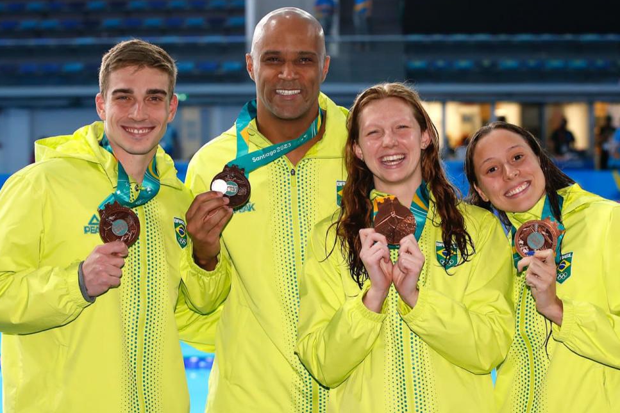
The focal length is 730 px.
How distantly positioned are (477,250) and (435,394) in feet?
1.45

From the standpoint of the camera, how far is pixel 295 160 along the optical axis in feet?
8.91

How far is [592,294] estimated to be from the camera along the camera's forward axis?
89.4 inches

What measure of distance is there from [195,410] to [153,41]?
12.5m

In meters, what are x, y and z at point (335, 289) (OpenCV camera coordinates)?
(0.08, 0.25, 2.20)

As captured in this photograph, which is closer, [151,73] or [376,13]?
[151,73]

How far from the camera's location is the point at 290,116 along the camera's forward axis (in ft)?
8.75

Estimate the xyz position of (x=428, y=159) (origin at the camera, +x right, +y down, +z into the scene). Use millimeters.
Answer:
(379, -152, 2327)

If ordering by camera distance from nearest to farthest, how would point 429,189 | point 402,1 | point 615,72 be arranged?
point 429,189, point 615,72, point 402,1

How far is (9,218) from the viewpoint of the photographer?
2156mm

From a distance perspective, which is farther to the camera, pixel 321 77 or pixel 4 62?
pixel 4 62

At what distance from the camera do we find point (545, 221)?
2.24m

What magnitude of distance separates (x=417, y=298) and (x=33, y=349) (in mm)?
1157

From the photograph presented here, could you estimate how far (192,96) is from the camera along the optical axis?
54.5 feet

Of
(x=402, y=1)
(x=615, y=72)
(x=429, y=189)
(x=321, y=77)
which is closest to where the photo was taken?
(x=429, y=189)

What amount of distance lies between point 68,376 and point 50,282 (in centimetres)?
30

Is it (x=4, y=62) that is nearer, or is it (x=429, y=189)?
(x=429, y=189)

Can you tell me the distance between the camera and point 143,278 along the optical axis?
2.35m

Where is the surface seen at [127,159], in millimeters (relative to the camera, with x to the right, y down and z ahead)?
(-615, -160, 2450)

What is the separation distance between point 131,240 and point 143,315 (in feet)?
0.84

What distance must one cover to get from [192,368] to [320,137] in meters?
3.30

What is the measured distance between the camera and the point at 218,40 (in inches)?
623

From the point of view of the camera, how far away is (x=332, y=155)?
2670 millimetres
